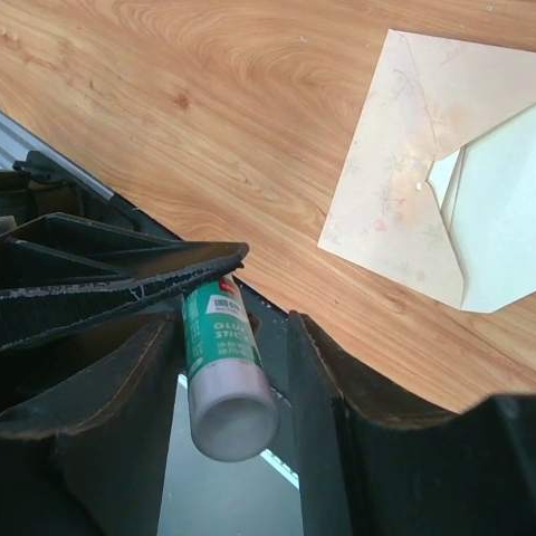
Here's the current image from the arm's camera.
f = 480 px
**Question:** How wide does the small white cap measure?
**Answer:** 1.9 centimeters wide.

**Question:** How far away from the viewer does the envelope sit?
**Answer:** Close to 30.4 centimeters.

